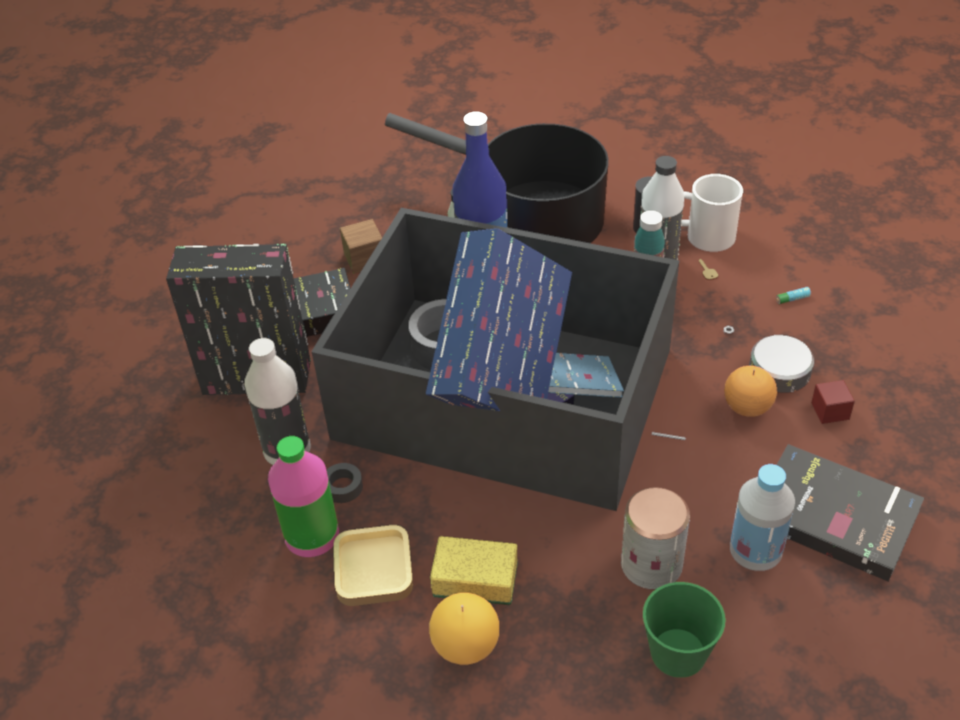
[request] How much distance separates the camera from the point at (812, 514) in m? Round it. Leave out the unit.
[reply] 1.4
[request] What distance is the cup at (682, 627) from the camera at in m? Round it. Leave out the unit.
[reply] 1.4
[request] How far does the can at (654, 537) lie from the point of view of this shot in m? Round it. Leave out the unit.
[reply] 1.3
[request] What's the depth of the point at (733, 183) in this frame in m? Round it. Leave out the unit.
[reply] 1.8
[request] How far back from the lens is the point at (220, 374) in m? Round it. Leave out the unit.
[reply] 1.6
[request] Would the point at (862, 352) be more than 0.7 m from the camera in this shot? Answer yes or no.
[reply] Yes
